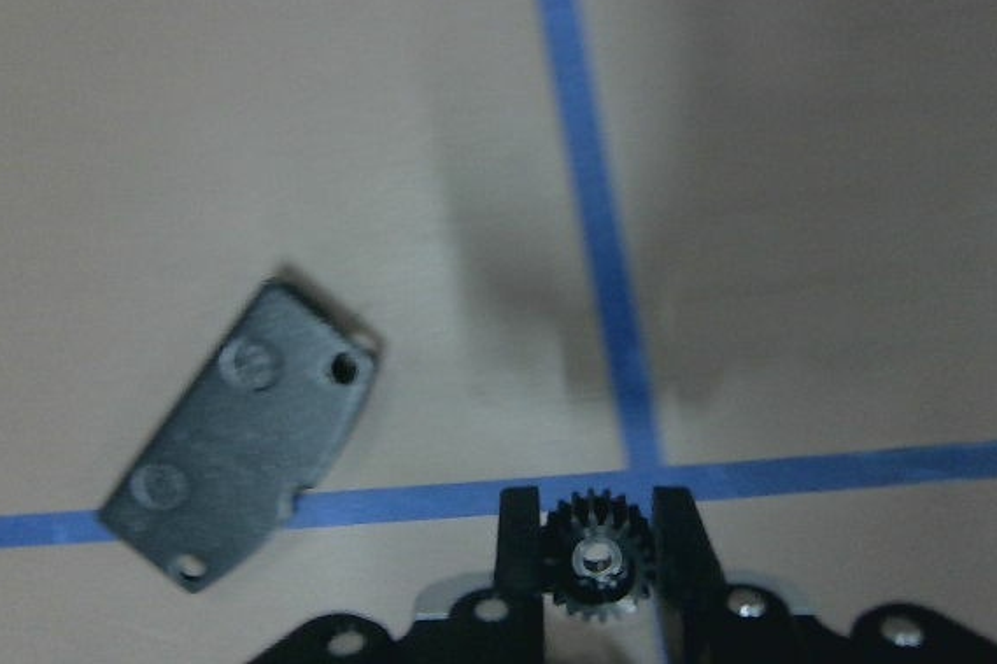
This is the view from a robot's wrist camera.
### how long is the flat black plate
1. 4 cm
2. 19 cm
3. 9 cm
3

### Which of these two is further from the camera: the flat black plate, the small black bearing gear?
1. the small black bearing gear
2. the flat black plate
2

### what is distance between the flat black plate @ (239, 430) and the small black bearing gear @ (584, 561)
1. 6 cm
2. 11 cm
2

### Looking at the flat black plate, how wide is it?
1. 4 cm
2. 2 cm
1

